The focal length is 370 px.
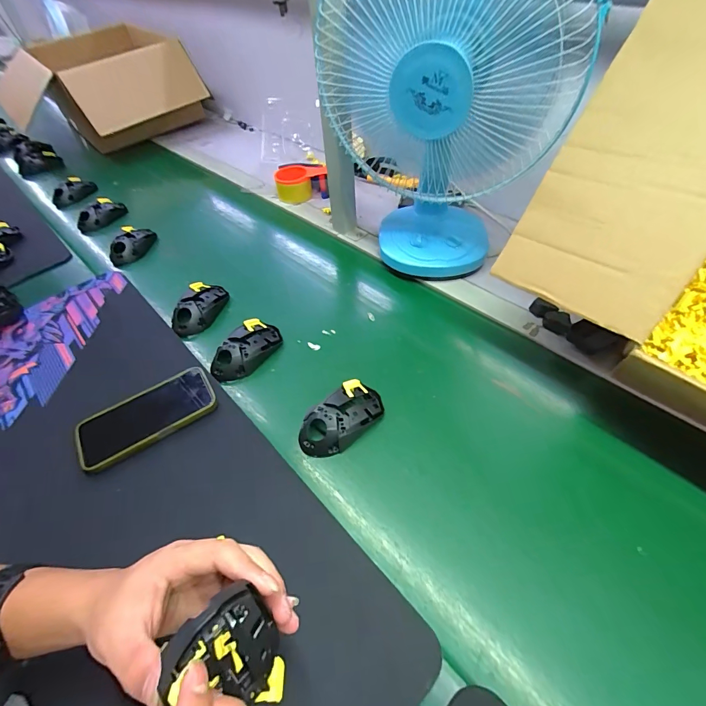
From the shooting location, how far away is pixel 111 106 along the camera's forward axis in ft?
3.511

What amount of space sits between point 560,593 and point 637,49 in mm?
558

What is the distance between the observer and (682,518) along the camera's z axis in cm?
37.3

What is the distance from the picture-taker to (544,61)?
1.295 feet

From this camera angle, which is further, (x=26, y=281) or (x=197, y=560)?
(x=26, y=281)

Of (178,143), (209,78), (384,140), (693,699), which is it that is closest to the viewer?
(693,699)

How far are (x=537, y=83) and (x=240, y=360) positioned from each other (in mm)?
492

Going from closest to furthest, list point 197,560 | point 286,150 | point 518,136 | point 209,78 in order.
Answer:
point 197,560 < point 518,136 < point 286,150 < point 209,78

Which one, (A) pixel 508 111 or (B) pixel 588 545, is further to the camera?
(A) pixel 508 111

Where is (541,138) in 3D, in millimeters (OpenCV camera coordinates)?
(240, -274, 469)

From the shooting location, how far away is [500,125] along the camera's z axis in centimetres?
45.0

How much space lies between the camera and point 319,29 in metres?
0.452

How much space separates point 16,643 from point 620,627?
0.480m

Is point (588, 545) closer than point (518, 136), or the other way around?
point (588, 545)

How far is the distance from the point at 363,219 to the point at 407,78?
1.261 ft

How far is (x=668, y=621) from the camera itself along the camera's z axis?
0.327 m

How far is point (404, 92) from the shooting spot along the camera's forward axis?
0.447 m

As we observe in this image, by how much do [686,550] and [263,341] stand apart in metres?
0.535

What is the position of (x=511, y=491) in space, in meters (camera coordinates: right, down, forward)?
(0.183, 0.160, 0.427)

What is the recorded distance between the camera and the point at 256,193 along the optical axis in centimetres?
89.7

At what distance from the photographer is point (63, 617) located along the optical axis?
0.248 m

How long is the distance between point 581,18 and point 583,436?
0.446 m

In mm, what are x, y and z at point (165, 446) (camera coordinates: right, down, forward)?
(-233, 116, 455)
